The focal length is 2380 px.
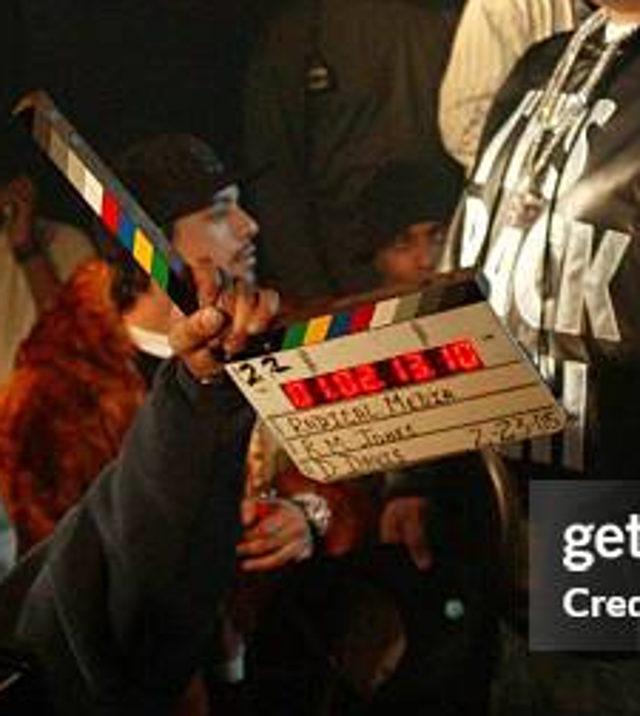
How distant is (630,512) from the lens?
2990mm

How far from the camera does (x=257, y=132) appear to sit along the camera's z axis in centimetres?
322

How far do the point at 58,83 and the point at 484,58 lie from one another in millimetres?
574

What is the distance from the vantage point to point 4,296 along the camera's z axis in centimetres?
332

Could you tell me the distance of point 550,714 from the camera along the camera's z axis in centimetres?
309

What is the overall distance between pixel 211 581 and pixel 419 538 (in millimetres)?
323

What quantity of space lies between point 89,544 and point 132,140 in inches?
23.5

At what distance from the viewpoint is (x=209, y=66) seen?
320 centimetres

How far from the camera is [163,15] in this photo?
3.20m

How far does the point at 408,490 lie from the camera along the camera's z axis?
318 cm

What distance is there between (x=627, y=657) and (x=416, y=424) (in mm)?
461

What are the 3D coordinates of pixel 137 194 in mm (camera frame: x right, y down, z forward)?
(-243, -219, 3207)

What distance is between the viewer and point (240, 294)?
2.80 meters

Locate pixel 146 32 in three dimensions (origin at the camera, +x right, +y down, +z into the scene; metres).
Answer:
(-0.23, -0.44, 3.21)

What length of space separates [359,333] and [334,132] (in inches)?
21.2

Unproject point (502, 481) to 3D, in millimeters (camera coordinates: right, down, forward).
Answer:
(235, 160, 3071)

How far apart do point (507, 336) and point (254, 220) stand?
0.60 metres

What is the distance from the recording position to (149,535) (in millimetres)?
2869
